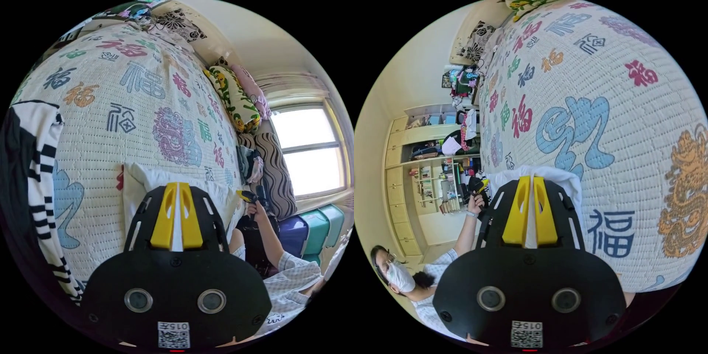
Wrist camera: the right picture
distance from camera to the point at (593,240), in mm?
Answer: 135 millimetres or so.
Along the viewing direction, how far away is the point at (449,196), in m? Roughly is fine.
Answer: I'd estimate 1.91 metres.
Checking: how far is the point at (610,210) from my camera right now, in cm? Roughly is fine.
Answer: 11 centimetres, roughly.
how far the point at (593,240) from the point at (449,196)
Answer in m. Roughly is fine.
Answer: Looks like 2.68 metres.
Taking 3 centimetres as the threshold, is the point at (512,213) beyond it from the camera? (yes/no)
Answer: Yes
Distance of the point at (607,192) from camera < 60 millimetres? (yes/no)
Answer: No
